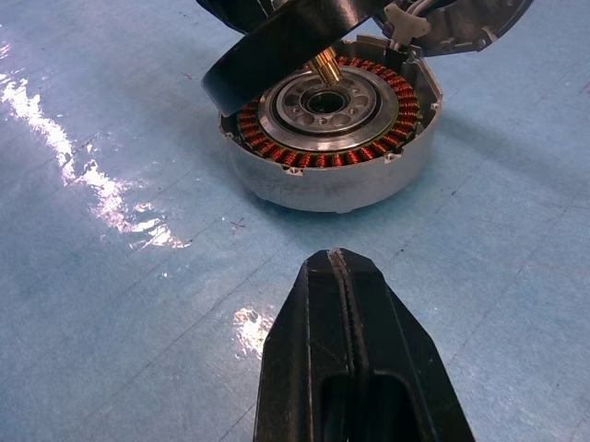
Query: Give me the range from the camera to the motor housing near (333, 170).
Result: 13.1 cm.
Query: What is the distance between the camera and pixel (65, 201)?
Result: 18.4 cm.
Query: Depth estimate for pixel (29, 67), please.
Result: 26.4 cm.
Query: From this vantage point, how far off is pixel (188, 406)?
Result: 12.3 cm.
Query: Depth estimate for pixel (118, 52), please.
Result: 26.4 cm.
